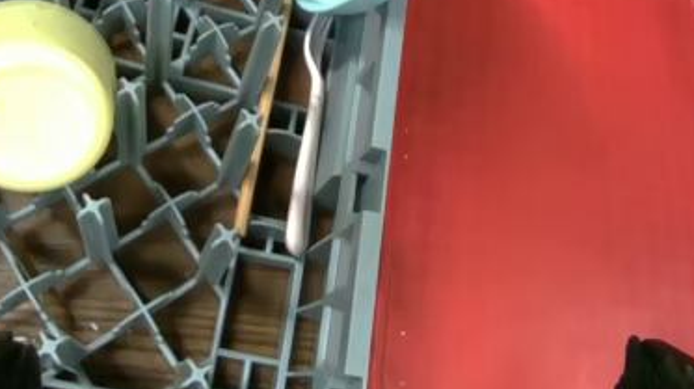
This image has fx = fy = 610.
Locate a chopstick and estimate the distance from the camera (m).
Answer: 255,140, 0.27 metres
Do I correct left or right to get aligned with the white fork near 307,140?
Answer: left
